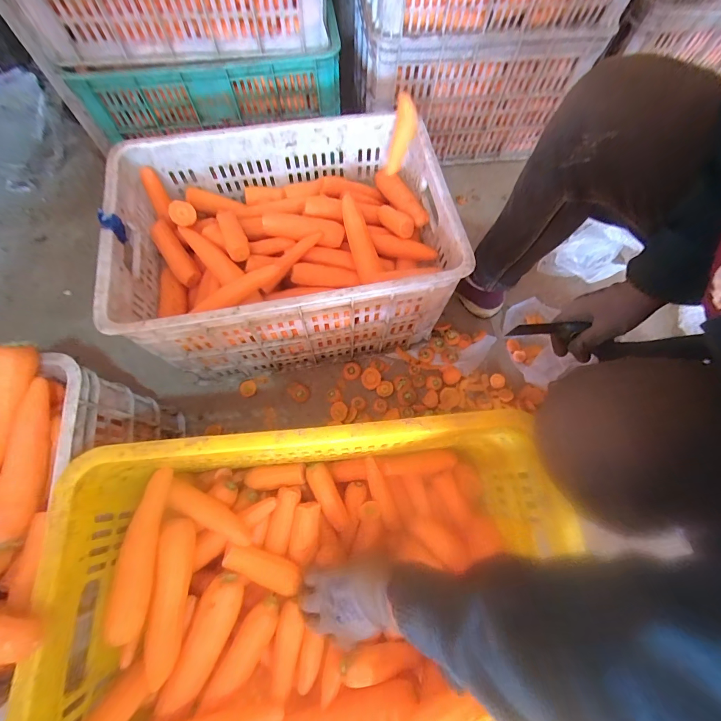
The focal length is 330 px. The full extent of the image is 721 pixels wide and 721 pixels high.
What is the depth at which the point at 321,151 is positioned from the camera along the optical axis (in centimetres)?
62.8

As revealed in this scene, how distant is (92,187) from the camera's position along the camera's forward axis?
99.7 cm

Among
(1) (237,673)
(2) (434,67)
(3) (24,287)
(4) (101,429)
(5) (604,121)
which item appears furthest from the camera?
(3) (24,287)

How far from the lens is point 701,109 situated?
1.072ft

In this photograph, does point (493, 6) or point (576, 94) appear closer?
point (576, 94)

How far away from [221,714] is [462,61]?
45.02 inches

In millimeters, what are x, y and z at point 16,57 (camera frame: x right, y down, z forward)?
(-901, -795, 877)

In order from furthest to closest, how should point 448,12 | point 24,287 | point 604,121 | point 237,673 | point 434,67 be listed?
1. point 24,287
2. point 434,67
3. point 448,12
4. point 237,673
5. point 604,121

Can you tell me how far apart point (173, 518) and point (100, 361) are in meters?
0.449

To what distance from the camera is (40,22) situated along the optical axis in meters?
0.633

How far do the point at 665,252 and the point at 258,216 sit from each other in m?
0.596

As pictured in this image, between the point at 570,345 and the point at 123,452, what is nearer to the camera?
the point at 123,452

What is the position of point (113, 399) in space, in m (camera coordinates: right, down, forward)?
(-0.358, 0.057, 0.484)

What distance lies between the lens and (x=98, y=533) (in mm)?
381

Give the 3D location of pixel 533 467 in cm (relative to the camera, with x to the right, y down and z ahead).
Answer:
(20.3, 12.6, 39.3)

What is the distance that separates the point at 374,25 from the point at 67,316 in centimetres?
92.0

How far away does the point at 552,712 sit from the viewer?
19.6 centimetres

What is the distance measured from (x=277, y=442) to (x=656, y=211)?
491 mm

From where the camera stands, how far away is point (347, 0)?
92.1 cm

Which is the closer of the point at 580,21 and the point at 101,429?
the point at 101,429

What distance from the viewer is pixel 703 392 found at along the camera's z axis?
0.739ft

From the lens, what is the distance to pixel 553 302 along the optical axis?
80.8cm

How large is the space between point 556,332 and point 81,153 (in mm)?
1415
